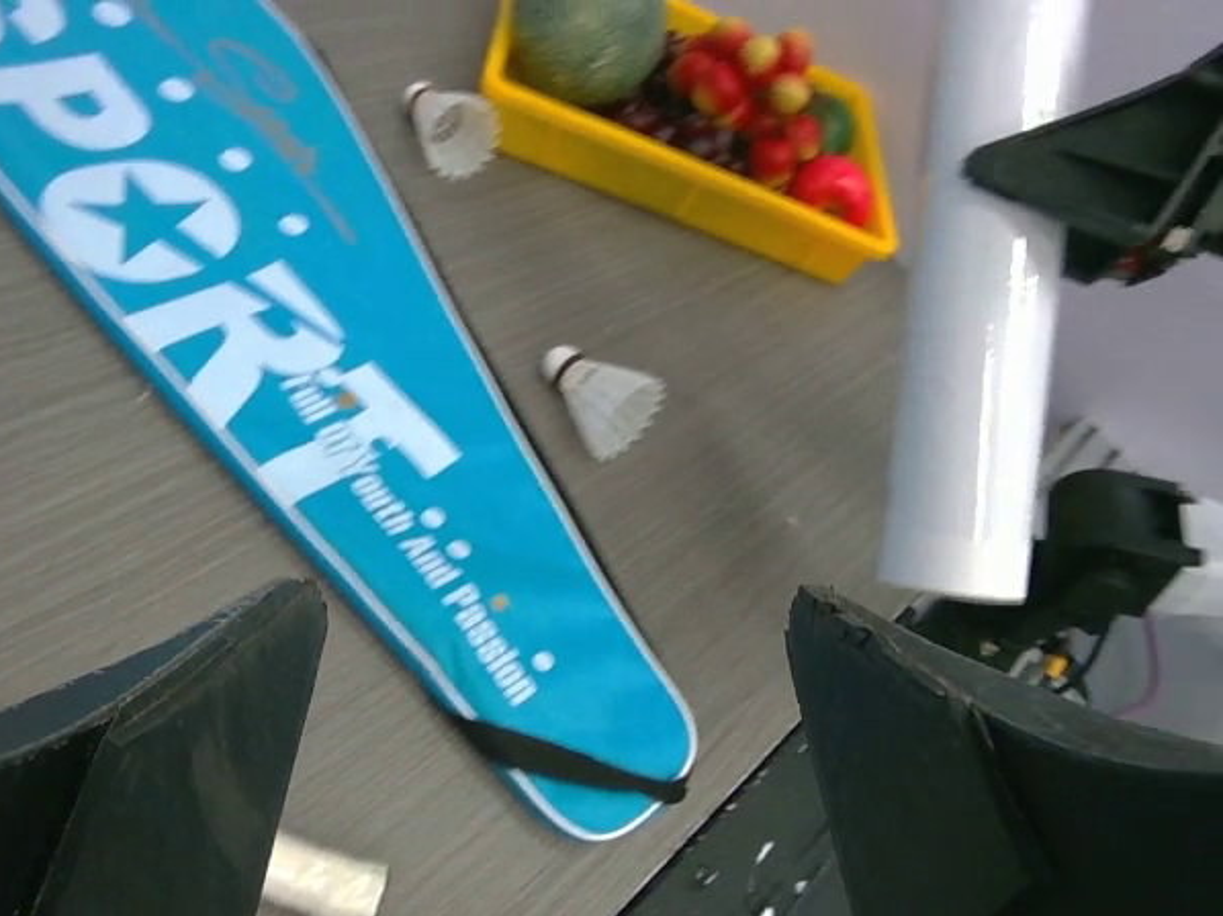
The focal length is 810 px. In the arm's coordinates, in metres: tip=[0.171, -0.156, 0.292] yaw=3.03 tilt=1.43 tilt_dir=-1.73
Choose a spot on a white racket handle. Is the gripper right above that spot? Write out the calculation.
White racket handle: pixel (330, 888)
Going straight down, the gripper lands at: (341, 824)
Offset right in the picture ≈ -0.004 m
Offset up in the picture ≈ -0.029 m
Picture right, in the arm's axes = (cos(yaw), sin(yaw)) = (cos(3.03), sin(3.03)) = (-0.994, 0.111)
Picture up, in the arm's axes = (-sin(yaw), cos(yaw)) = (-0.111, -0.994)
Move = offset right × picture right + offset up × picture up = -0.004 × (-0.994, 0.111) + (-0.029) × (-0.111, -0.994) = (0.007, 0.028) m
New position = tip + move = (0.171, -0.156) + (0.007, 0.028) = (0.178, -0.128) m
Distance to move = √(0.007² + 0.028²) = 0.029 m
Lined up (within 0.02 m)? 0.029 ≥ 0.02, so no
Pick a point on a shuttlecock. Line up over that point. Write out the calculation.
Shuttlecock: pixel (612, 399)
Going straight down, the gripper lands at: (341, 824)
Offset right in the picture ≈ 0.125 m
Offset up in the picture ≈ 0.248 m
Picture right, in the arm's axes = (cos(yaw), sin(yaw)) = (cos(3.03), sin(3.03)) = (-0.994, 0.111)
Picture up, in the arm's axes = (-sin(yaw), cos(yaw)) = (-0.111, -0.994)
Move = offset right × picture right + offset up × picture up = 0.125 × (-0.994, 0.111) + 0.248 × (-0.111, -0.994) = (-0.152, -0.233) m
New position = tip + move = (0.171, -0.156) + (-0.152, -0.233) = (0.019, -0.389) m
Distance to move = √((-0.152)² + (-0.233)²) = 0.278 m
Lined up to begin with (within 0.02 m)? 0.278 ≥ 0.02, so no
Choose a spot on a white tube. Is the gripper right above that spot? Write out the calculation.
White tube: pixel (984, 291)
Going straight down, the gripper lands at: (341, 824)
Offset right in the picture ≈ 0.211 m
Offset up in the picture ≈ 0.192 m
Picture right, in the arm's axes = (cos(yaw), sin(yaw)) = (cos(3.03), sin(3.03)) = (-0.994, 0.111)
Picture up, in the arm's axes = (-sin(yaw), cos(yaw)) = (-0.111, -0.994)
Move = offset right × picture right + offset up × picture up = 0.211 × (-0.994, 0.111) + 0.192 × (-0.111, -0.994) = (-0.231, -0.167) m
New position = tip + move = (0.171, -0.156) + (-0.231, -0.167) = (-0.060, -0.323) m
Distance to move = √((-0.231)² + (-0.167)²) = 0.285 m
Lined up (within 0.02 m)? 0.285 ≥ 0.02, so no
